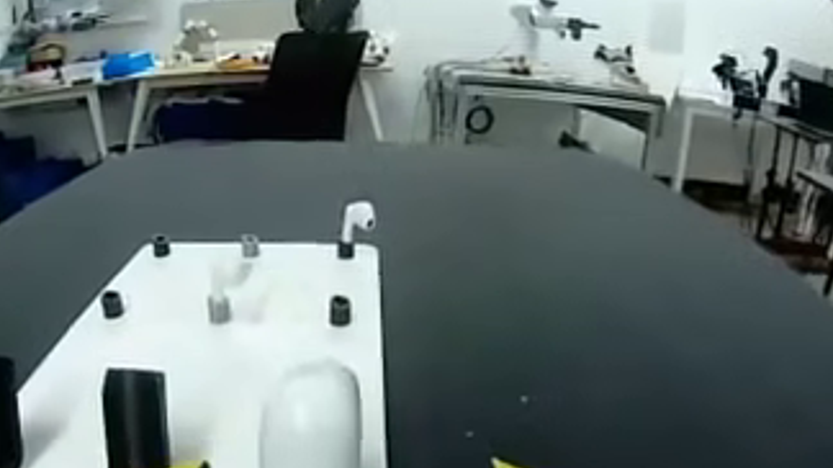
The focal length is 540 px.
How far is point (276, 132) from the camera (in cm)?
204.7
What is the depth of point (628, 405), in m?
0.215
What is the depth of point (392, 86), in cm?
290.3
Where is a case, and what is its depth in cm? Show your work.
Location: (312, 451)
Edge pixels: (260, 466), (361, 466)
Size in pixels = 361 − 260 = 101 px
Actual size ≈ 2.2 cm
Distance from the camera = focal length × actual size ÷ size in pixels = 540 × 2.2 ÷ 101 = 11.8 cm
